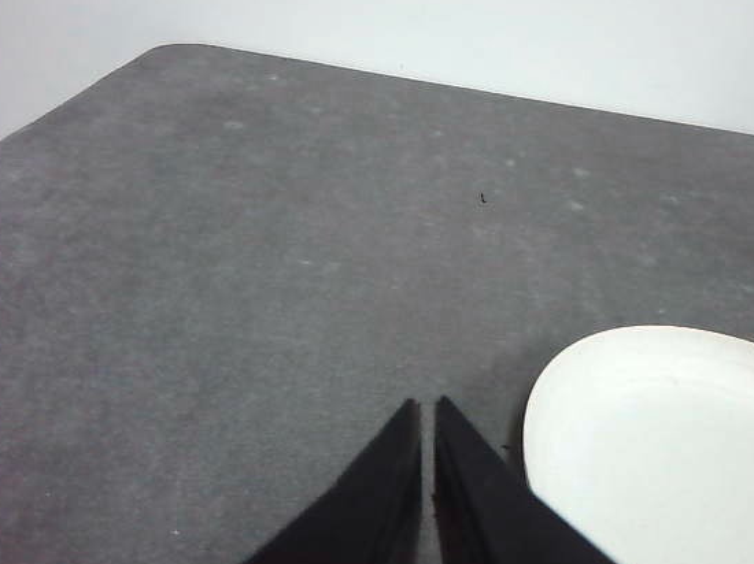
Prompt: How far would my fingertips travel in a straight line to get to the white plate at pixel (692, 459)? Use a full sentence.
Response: The white plate at pixel (692, 459) sits 213 mm from the gripper's fingertips.

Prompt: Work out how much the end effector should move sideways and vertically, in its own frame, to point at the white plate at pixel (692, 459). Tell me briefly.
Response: It's 121 mm to the right and 113 mm down.

